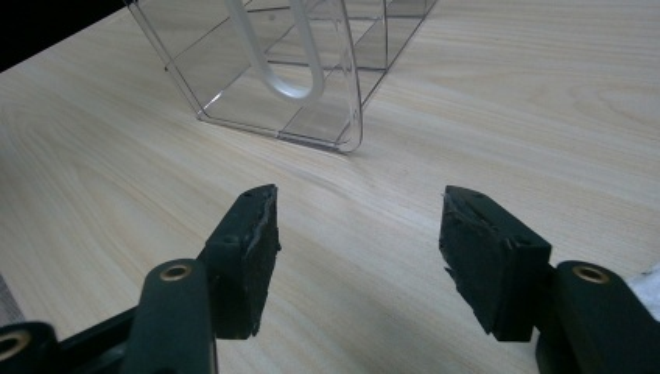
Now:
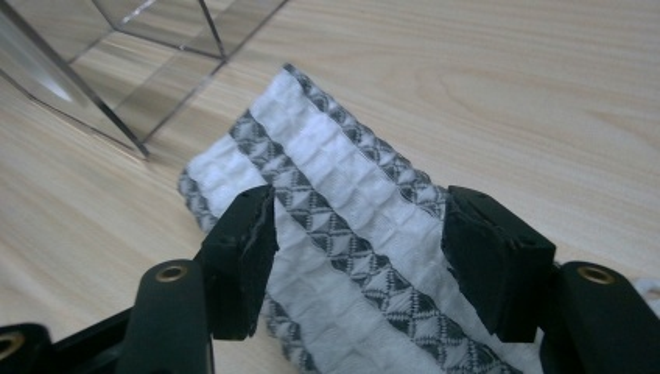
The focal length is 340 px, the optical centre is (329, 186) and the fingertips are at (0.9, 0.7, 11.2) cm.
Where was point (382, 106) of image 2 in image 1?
[539, 119]
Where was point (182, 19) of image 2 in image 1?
[319, 49]
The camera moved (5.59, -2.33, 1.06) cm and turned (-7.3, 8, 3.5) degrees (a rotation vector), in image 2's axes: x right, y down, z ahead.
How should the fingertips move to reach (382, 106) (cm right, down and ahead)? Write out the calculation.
In image 1: (539, 119)
Lens distortion: small
Corrected for the turn = (539, 119) rotated by (7.3, -8, -3.5) degrees = (479, 68)
Parallax in x = 479 - 382 = 97 px
Pixels from centre = 479 - 329 = 150 px
Depth = (focal length · move right - pixels from centre · move ahead) / parallax = (340 · 5.59 - 150 · 1.06) / 97 = (1900.6 - 159) / 97 = 1741.6 / 97 = 18.0 cm
Right of the camera = (x - centre x) · depth / focal length = (382 - 329) · 18.0 / 340 = 2.8 cm
Down from the camera = (y - centre y) · depth / focal length = (106 - 186) · 18.0 / 340 = -4.2 cm
From the fingertips = (right, down, depth) - fingertips = (2.8, -4.2, 18.0) - (0.9, 0.7, 11.2) = (1.9, -4.9, 6.8) cm
Would closing now pinch that exact spot? no
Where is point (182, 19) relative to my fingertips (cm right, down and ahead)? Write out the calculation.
In image 1: (319, 49)
Lens distortion: small
Corrected for the turn = (319, 49) rotated by (7.3, -8, -3.5) degrees = (258, -5)
Parallax in x = 258 - 182 = 76 px
Pixels from centre = 258 - 329 = -71 px
Depth = (focal length · move right - pixels from centre · move ahead) / parallax = (340 · 5.59 - (-71) · 1.06) / 76 = (1900.6 - (-75.26)) / 76 = 1975.86 / 76 = 26.0 cm
Right of the camera ≈ -11.4 cm
Down from the camera ≈ -13.0 cm
From the fingertips = (right, down, depth) - fingertips = (-11.4, -13.0, 26.0) - (0.9, 0.7, 11.2) = (-12.3, -13.7, 14.8) cm
Would closing now pinch that exact spot? no
